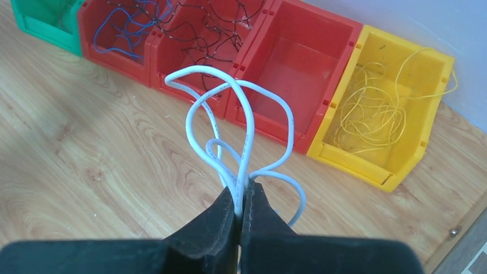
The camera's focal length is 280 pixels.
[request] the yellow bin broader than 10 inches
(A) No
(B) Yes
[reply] A
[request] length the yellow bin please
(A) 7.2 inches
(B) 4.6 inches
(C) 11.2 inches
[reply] A
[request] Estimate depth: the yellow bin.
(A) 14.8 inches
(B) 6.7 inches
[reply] A
